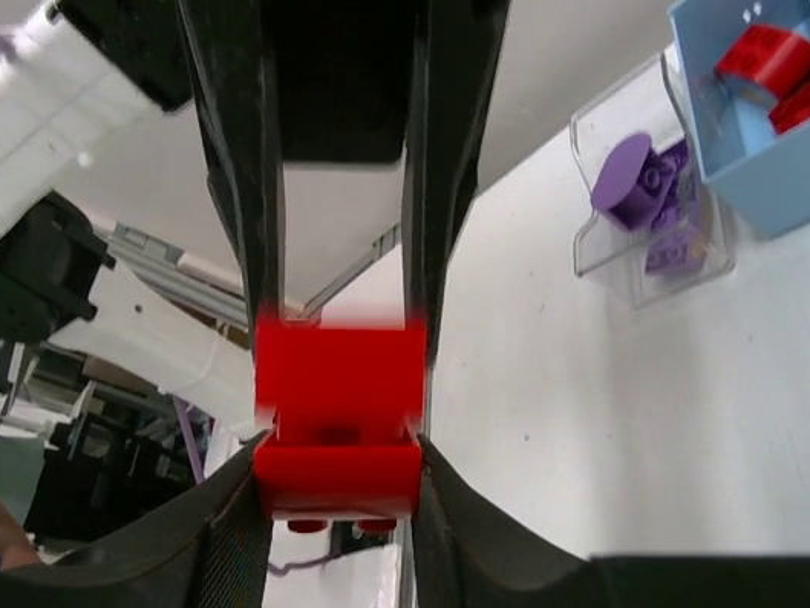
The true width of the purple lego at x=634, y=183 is 5 centimetres.
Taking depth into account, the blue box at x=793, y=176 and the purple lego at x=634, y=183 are 10 centimetres apart.
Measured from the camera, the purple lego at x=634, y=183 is 40 centimetres away.
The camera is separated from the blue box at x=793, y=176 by 33 centimetres.
